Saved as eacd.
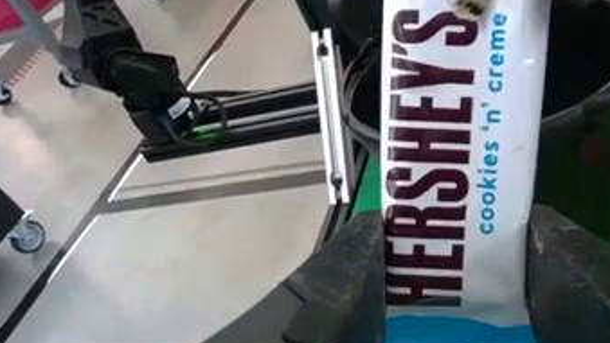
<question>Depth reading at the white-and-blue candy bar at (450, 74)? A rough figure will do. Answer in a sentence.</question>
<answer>From the viewpoint of this photo, the white-and-blue candy bar at (450, 74) is 0.1 m away.</answer>
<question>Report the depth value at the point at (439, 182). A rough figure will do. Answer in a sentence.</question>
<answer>In this image, the depth of the point at (439, 182) is roughly 0.1 m.</answer>
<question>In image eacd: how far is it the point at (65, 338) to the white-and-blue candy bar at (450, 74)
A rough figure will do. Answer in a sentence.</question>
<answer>In the real scene, the point at (65, 338) and the white-and-blue candy bar at (450, 74) are separated by 2.0 m, point to point.</answer>
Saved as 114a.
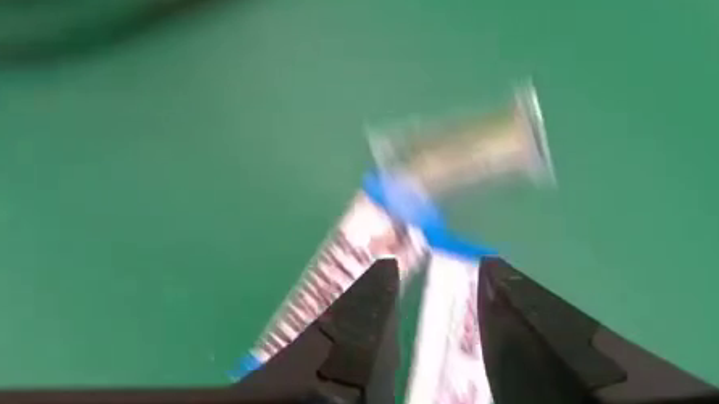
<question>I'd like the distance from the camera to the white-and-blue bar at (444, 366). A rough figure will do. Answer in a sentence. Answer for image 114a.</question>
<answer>The white-and-blue bar at (444, 366) is at a depth of 0.2 m.</answer>
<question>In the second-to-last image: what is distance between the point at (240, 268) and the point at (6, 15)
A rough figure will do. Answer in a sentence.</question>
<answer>Going straight from the point at (240, 268) to the point at (6, 15) covers 2.7 m.</answer>
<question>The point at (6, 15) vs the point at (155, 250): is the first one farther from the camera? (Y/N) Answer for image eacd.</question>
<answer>Y</answer>
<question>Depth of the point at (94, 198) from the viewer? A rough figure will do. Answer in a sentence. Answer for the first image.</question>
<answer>Measured from the camera, the point at (94, 198) is 2.5 m away.</answer>
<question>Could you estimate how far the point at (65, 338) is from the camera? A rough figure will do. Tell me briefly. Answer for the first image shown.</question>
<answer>The camera depth at the point at (65, 338) is 1.9 m.</answer>
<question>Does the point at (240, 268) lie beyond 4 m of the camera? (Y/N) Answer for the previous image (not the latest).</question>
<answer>N</answer>
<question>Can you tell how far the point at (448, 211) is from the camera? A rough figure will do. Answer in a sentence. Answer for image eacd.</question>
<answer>Along the camera's viewing axis, the point at (448, 211) is 0.1 m out.</answer>
